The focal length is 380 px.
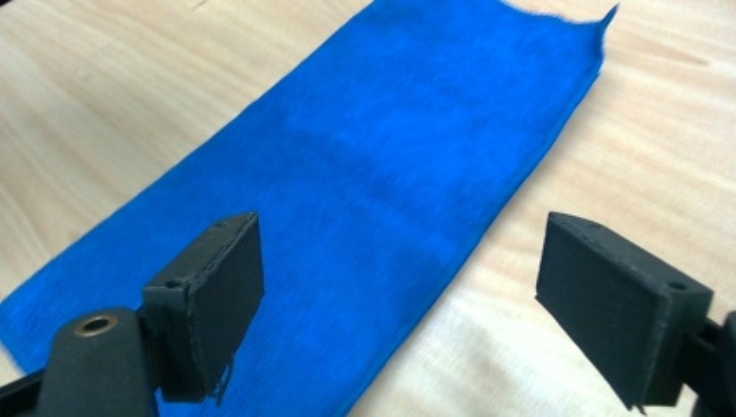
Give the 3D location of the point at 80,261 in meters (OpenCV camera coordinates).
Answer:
(-0.127, 0.024, 0.166)

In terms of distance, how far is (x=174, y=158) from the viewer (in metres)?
0.217

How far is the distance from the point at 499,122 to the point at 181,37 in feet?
0.774

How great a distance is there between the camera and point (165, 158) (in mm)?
218

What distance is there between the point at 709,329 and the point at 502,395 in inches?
3.47

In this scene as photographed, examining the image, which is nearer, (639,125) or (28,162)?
(639,125)

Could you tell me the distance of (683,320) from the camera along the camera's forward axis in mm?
63

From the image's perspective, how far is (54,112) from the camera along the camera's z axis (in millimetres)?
251

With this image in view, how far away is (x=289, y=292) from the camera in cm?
15.6

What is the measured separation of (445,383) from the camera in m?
0.142

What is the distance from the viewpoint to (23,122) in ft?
0.819

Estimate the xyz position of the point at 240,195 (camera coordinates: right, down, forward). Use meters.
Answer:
(-0.062, -0.006, 0.185)

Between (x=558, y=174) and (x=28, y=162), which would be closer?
(x=558, y=174)

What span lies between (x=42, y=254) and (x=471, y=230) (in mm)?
216

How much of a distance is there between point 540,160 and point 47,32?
38.1 centimetres

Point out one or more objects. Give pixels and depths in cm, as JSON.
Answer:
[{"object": "folded strip", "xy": [348, 193], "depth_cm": 17.7}]

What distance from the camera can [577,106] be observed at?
19.2 centimetres

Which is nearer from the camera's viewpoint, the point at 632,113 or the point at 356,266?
the point at 356,266
